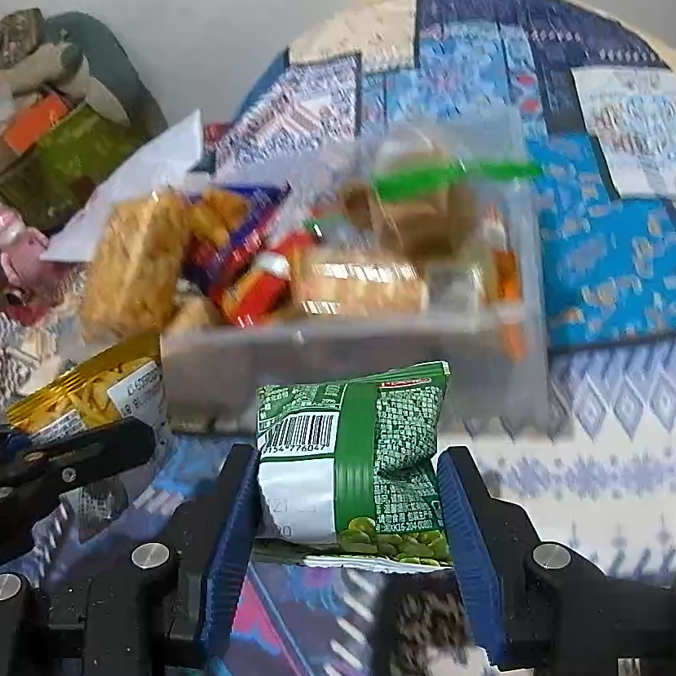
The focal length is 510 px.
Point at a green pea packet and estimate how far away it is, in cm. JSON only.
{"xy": [349, 480], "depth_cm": 10.9}
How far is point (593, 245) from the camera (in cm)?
26.3
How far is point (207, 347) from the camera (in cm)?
21.8
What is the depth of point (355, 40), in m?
0.53
